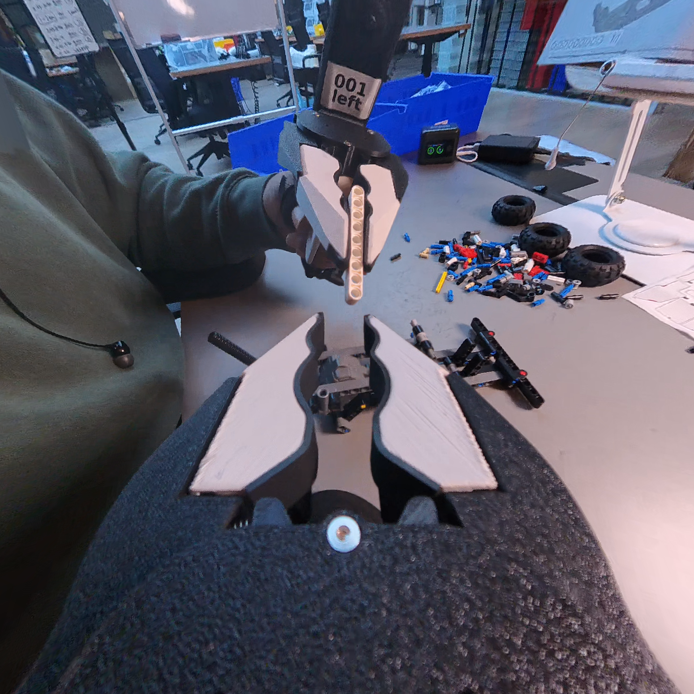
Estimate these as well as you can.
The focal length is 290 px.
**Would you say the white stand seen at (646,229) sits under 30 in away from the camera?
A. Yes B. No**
A

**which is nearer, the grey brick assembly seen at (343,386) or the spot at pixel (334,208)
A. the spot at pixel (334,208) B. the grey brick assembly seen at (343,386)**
A

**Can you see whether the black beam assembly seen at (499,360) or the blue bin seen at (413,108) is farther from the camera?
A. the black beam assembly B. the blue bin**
B

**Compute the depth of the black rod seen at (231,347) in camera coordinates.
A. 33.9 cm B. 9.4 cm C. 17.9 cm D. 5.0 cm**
C

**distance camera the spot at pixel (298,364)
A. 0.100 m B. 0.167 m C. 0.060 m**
A

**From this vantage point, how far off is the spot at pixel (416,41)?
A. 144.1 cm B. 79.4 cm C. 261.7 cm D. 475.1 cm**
C

